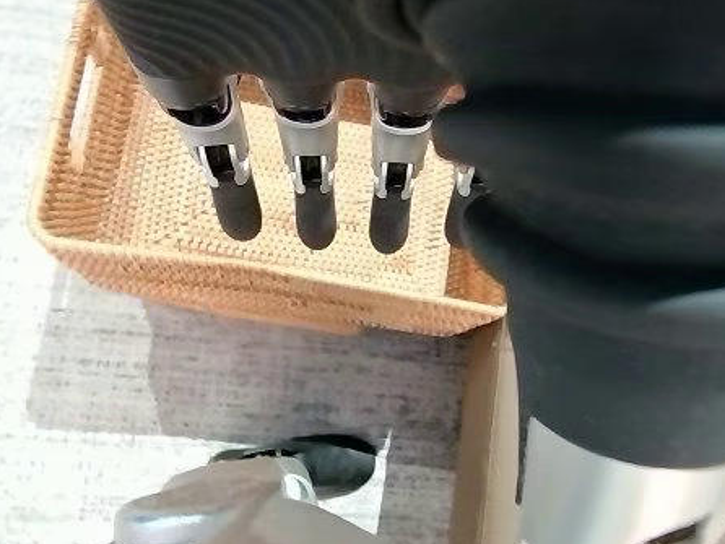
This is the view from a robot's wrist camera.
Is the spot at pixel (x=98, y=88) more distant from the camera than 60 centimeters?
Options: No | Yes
No
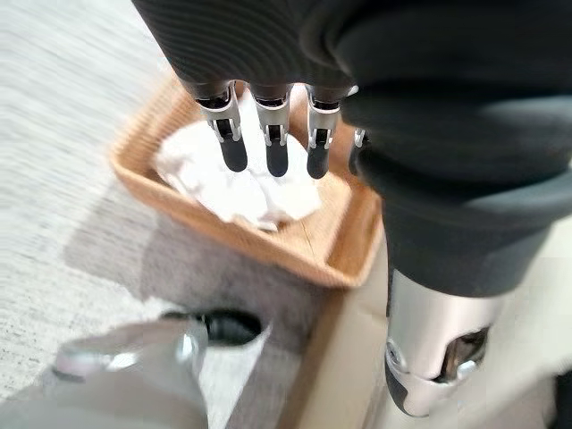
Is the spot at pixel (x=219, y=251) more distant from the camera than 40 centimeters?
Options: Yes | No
Yes
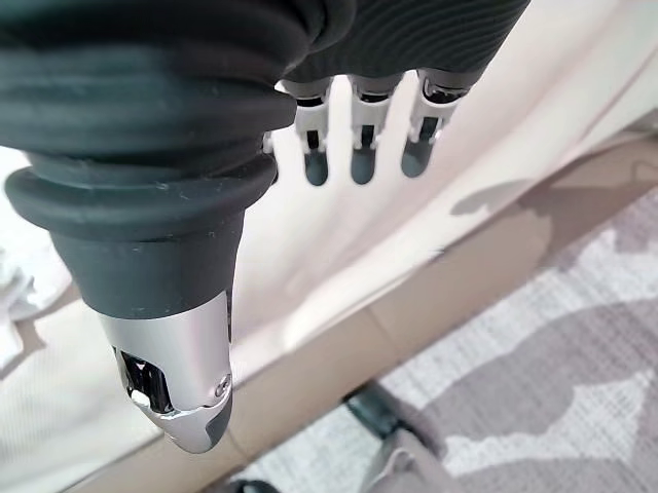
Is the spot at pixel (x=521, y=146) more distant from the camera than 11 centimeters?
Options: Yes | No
Yes
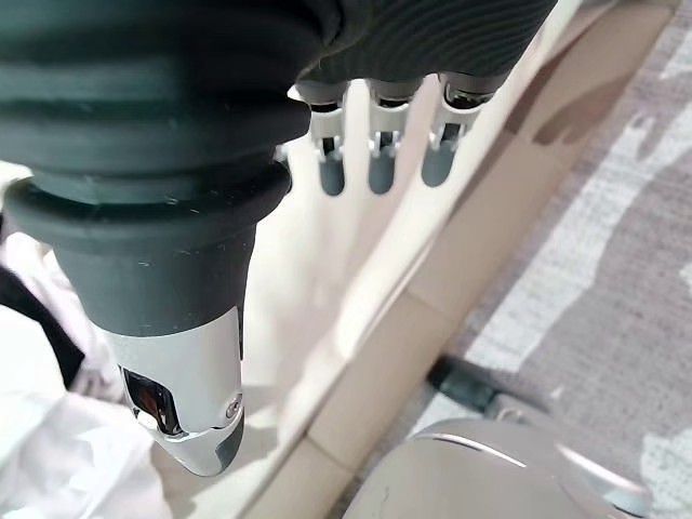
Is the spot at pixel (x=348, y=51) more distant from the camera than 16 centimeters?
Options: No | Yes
No
